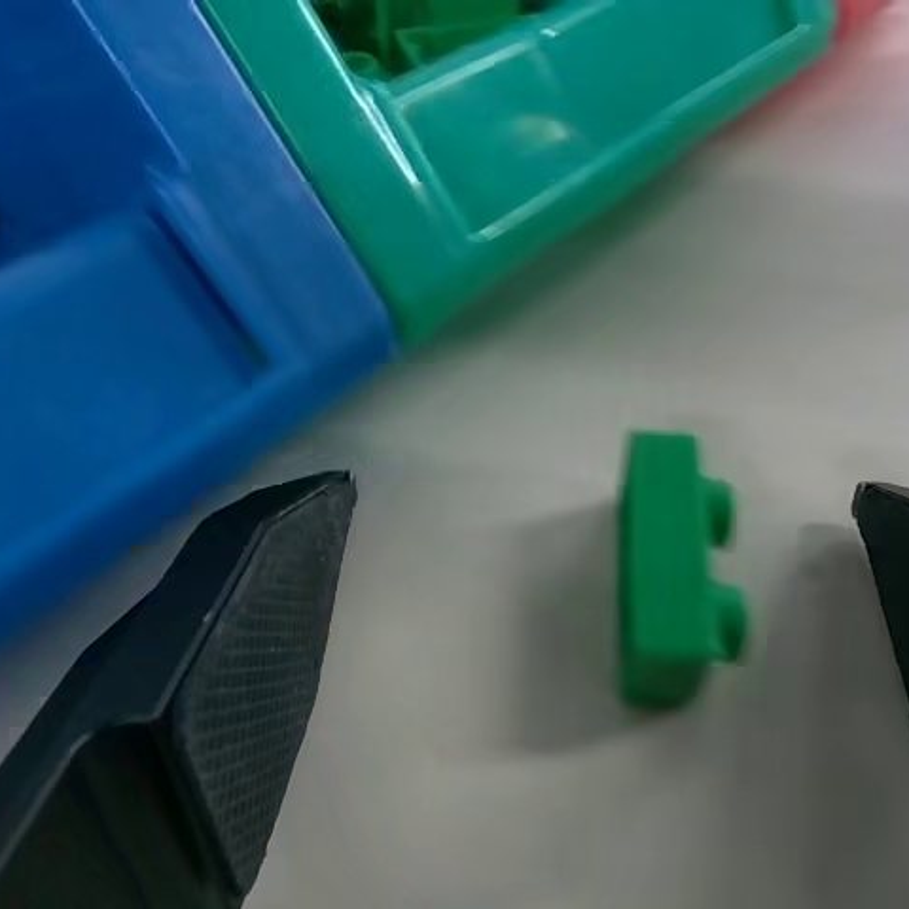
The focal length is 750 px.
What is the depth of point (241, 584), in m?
0.07
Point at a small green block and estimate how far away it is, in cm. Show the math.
Position in the image: (678, 570)
Endpoints: (683, 434), (683, 703)
Apparent span = 703 - 434 = 269 px
Real span: about 3.4 cm
Depth = focal length * real span / apparent span = 750 * 3.4 / 269 = 9.5 cm
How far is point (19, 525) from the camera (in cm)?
7.0
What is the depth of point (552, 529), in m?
0.11
